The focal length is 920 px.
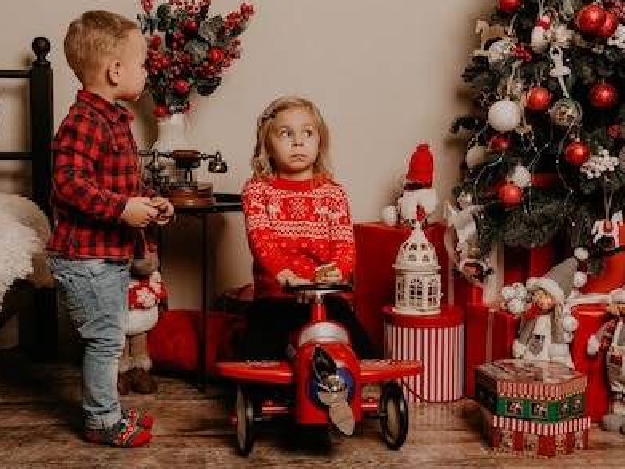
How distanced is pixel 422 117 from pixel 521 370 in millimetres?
1200

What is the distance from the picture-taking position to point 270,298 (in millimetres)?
2536

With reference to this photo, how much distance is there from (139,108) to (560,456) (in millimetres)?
1791

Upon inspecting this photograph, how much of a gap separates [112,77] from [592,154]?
1.31 m

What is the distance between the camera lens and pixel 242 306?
9.85 feet

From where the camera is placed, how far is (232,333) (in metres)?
2.85

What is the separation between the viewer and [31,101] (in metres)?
3.03

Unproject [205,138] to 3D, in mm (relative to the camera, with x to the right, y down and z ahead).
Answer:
(-376, -337, 3217)

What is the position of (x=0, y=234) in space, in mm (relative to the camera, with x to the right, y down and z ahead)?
(-818, 0, 2385)

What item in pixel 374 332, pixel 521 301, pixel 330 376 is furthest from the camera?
pixel 374 332

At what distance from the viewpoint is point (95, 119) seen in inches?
87.0

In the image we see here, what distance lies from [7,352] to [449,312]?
1.56 metres

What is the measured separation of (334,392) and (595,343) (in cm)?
82

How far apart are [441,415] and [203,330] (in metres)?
0.74

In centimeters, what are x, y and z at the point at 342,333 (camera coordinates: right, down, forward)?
(7, 24, 223)

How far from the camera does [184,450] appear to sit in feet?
7.43

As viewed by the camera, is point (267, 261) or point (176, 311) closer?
point (267, 261)

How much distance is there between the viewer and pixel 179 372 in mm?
2905

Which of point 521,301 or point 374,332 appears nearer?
point 521,301

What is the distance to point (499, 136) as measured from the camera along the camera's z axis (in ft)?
9.07

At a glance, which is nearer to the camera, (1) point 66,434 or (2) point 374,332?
(1) point 66,434

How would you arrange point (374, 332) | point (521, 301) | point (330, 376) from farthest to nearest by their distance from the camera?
point (374, 332), point (521, 301), point (330, 376)

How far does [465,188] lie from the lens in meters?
2.81
